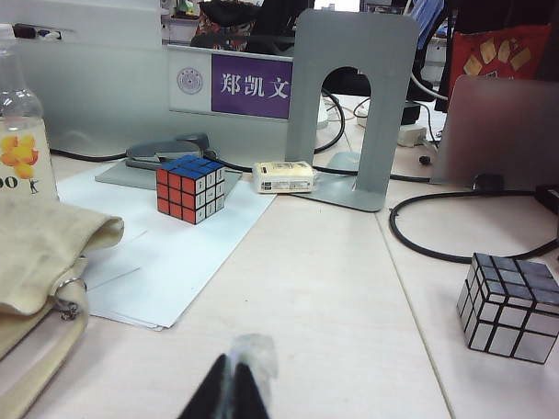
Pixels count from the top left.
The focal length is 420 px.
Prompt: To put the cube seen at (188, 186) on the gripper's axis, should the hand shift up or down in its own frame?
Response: down

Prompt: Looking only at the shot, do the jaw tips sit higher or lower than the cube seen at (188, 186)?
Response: lower

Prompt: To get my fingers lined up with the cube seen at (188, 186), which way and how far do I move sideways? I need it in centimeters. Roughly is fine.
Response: left 9 cm

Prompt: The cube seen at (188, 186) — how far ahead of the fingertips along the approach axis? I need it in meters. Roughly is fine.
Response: about 0.34 m

